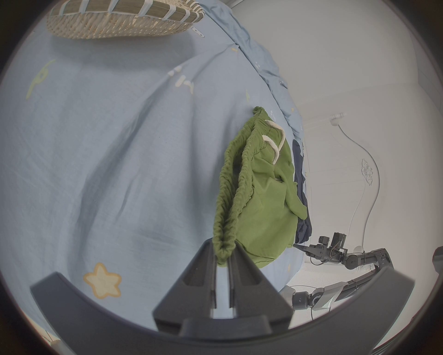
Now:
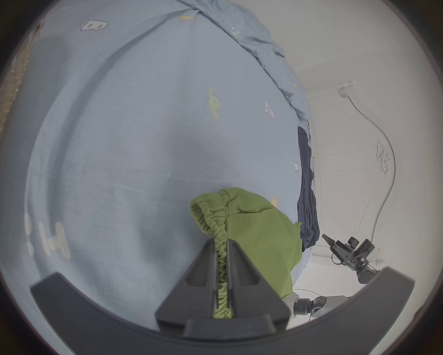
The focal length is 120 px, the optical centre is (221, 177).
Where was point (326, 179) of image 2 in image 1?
[316, 191]
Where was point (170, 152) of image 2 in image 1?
[234, 100]
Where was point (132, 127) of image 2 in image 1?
[223, 83]
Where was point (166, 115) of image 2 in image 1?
[232, 88]
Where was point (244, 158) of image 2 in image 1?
hidden
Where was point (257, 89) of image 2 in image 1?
[267, 101]
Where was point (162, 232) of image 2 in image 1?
[228, 122]
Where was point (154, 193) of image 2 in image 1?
[228, 107]
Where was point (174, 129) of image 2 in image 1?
[235, 94]
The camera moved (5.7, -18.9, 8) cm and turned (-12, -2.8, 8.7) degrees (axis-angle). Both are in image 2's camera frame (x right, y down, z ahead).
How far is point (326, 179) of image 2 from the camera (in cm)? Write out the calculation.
Match in image 1: (316, 191)
Lens distortion: too large to triangulate
Depth ≈ 70.0 cm
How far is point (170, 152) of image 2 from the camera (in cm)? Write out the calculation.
Match in image 1: (234, 100)
Lens distortion: too large to triangulate
Depth ≈ 10.8 cm
